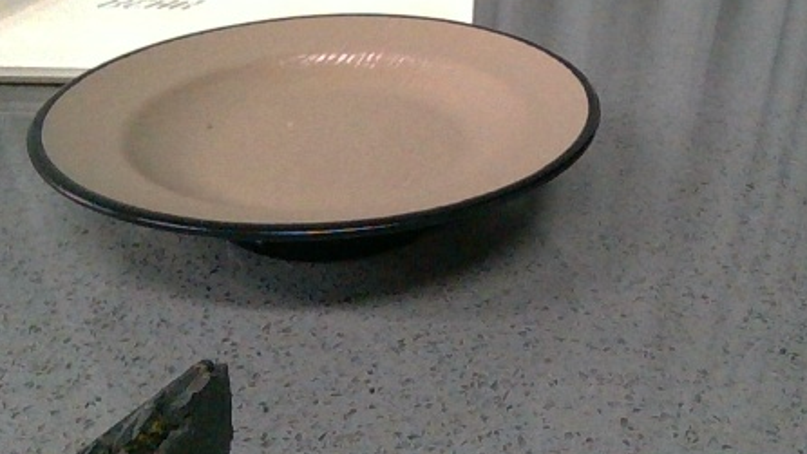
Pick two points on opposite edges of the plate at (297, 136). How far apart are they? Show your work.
Physical size ≈ 20.9 cm
Opposite edges: (29, 153), (598, 120)
Size in pixels = √((598 - 29)² + (153 - 120)²) = 570 px
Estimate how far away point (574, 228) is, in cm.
30.4
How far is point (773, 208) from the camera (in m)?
0.322
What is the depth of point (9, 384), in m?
0.221
